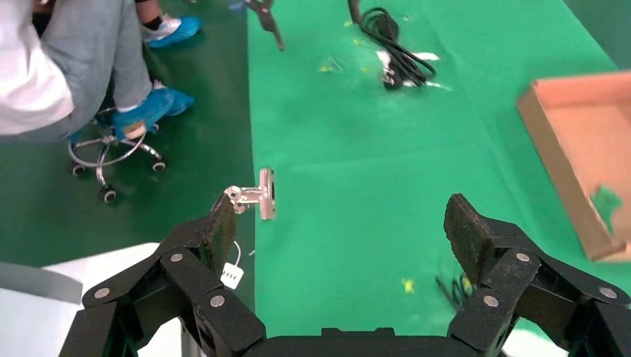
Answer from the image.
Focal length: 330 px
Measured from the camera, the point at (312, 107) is 0.51 metres away.
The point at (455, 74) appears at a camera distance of 0.52 metres.
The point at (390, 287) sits 0.37 metres from the camera.
